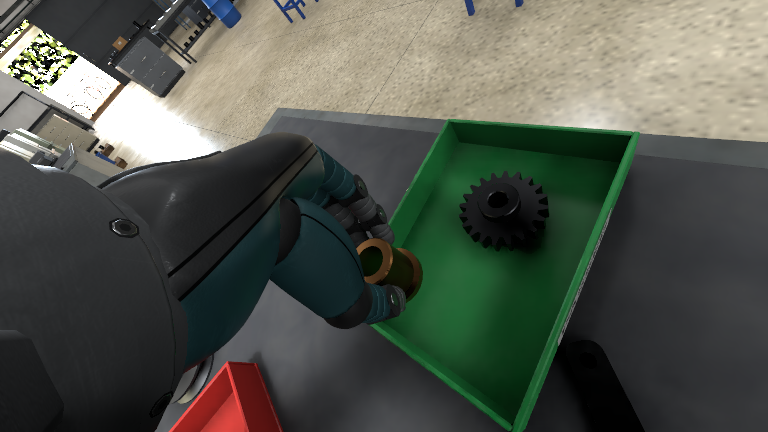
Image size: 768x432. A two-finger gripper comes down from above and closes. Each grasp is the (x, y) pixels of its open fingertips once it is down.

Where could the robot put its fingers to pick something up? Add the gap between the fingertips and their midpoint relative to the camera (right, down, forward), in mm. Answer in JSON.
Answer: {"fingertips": [[454, 227], [556, 194]], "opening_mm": 90, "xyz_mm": [107, -4, 257]}

